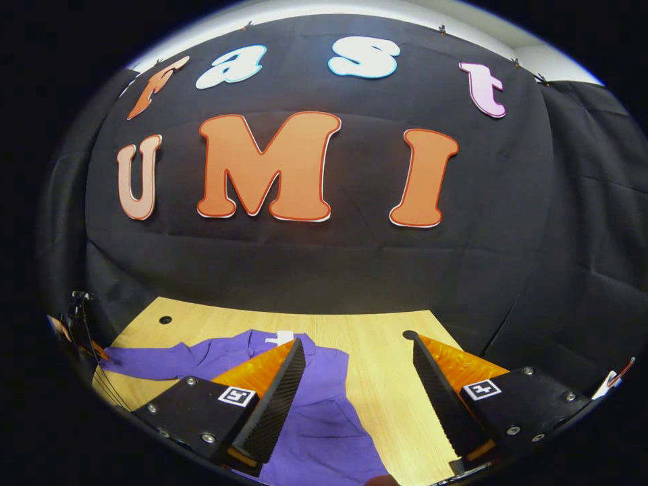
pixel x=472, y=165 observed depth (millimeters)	465
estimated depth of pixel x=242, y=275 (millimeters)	626
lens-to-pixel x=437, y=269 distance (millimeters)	630
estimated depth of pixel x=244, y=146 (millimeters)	437
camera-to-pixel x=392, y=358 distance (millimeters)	499
